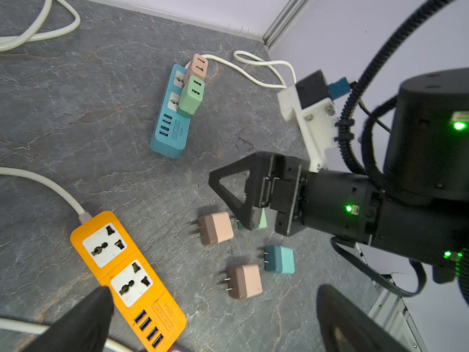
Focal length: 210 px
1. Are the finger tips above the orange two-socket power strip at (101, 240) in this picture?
No.
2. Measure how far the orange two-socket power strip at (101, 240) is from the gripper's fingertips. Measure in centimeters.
Approx. 18.0 cm.
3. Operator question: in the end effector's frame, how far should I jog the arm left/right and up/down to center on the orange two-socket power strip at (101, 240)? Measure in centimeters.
11.8 cm to the left, 7.0 cm down.
